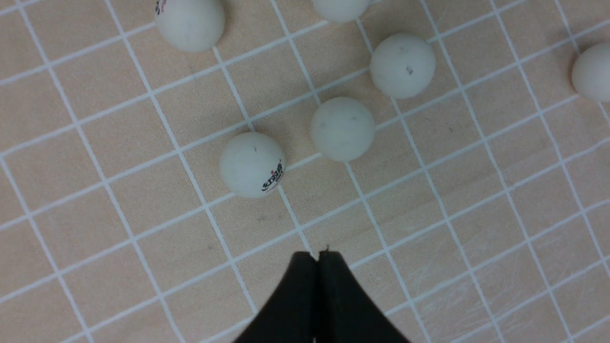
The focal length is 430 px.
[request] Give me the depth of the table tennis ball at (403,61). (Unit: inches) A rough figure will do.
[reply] 10 in
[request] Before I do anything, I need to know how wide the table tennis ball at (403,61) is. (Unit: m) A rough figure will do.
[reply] 0.04 m
